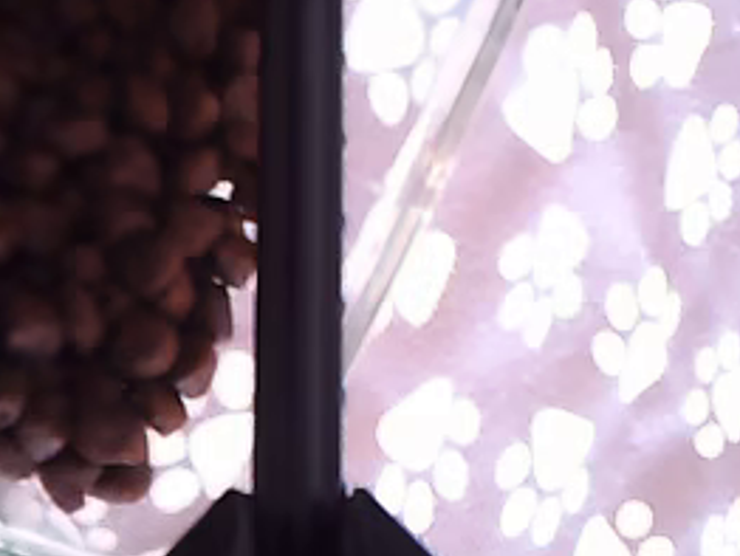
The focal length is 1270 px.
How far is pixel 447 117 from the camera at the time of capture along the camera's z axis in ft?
0.852

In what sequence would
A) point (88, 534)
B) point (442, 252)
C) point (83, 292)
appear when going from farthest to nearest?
point (442, 252), point (88, 534), point (83, 292)

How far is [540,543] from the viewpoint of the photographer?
0.984ft

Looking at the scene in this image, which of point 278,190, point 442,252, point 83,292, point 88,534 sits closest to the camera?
point 278,190

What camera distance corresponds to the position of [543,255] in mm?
285

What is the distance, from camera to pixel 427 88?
0.835 feet

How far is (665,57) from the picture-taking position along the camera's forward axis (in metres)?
0.303

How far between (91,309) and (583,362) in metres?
0.167

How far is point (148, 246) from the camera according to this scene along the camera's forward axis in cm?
16.1

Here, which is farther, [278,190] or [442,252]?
[442,252]

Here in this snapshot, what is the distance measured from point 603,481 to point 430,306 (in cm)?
7.7

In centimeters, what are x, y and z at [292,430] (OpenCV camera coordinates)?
(-0.7, 1.5, 12.2)

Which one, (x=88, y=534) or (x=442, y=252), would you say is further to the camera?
(x=442, y=252)

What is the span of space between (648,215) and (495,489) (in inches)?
2.98

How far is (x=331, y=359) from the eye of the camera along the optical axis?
125 millimetres

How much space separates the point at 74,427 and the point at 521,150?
146 mm

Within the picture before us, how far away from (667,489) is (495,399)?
2.87 inches

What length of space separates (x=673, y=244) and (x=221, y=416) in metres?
0.135

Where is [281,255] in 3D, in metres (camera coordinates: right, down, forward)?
(-0.009, -0.002, 0.126)

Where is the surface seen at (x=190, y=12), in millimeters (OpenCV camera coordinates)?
(-24, -35, 167)

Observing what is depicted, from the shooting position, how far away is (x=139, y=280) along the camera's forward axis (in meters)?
0.160

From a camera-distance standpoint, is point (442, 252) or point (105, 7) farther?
point (442, 252)

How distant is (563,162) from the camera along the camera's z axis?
0.934ft
